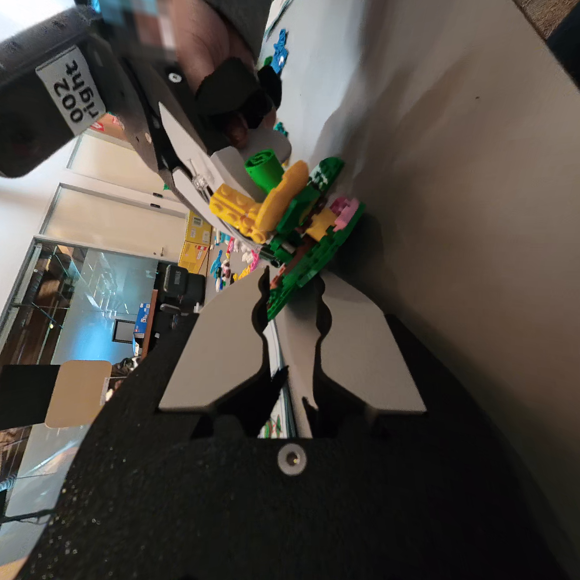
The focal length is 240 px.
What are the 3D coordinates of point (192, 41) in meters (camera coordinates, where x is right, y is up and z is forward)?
(-0.054, 0.136, 0.134)

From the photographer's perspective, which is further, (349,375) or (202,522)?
(349,375)

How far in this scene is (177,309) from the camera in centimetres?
59.5

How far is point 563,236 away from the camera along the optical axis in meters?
0.065

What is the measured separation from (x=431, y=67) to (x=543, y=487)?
6.15 inches

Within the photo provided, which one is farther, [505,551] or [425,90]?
[425,90]

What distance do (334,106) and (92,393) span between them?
5.961 feet

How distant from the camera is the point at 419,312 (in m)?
0.098

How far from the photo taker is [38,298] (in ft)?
10.302

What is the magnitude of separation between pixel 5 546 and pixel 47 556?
4397mm

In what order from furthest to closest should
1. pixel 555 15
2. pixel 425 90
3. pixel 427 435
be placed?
pixel 555 15, pixel 425 90, pixel 427 435

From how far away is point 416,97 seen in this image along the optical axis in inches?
4.51

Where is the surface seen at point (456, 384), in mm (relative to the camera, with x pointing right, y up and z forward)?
(47, -27, 69)

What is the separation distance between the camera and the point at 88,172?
12.943 ft

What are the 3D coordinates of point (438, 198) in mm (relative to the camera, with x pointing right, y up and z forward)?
(59, 36, 98)

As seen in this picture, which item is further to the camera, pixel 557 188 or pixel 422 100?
pixel 422 100

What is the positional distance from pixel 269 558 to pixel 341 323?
0.063 meters

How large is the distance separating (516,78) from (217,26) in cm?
15.8

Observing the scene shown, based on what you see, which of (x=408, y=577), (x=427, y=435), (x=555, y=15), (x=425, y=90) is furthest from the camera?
(x=555, y=15)

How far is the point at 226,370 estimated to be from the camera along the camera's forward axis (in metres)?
0.072

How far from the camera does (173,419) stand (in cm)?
6.0

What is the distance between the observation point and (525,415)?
66 mm

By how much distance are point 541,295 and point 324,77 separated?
0.224m
